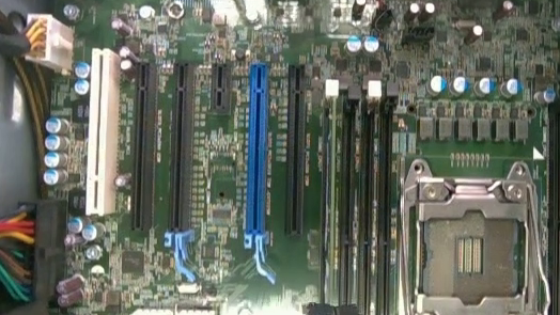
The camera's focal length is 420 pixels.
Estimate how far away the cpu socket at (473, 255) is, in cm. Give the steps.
Actual span ≈ 7.7 cm
Edge pixels: (398, 255), (541, 255)
Apparent span = 541 − 398 = 143 px
Distance from the camera = focal length × actual span / apparent span = 420 × 7.7 / 143 = 22.6 cm
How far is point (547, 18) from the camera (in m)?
0.235
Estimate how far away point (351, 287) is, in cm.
22.7
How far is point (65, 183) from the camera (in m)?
0.228
